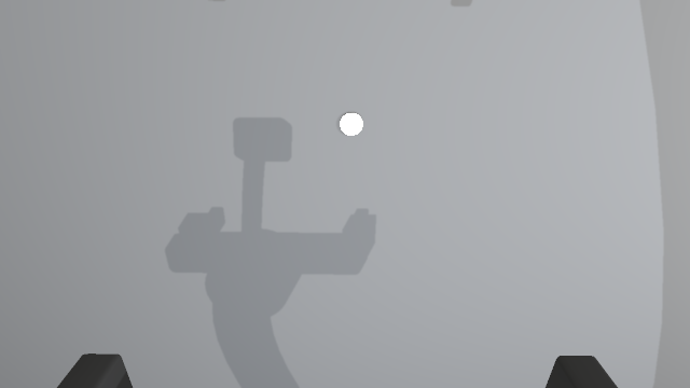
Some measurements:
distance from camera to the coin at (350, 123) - 289 millimeters
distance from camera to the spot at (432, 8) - 254 millimeters
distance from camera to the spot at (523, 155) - 300 millimeters
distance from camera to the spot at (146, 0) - 255 millimeters
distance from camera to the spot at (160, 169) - 311 millimeters
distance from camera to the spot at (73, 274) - 362 millimeters
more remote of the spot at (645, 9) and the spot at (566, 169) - The spot at (566, 169)
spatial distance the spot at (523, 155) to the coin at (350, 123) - 148 millimeters
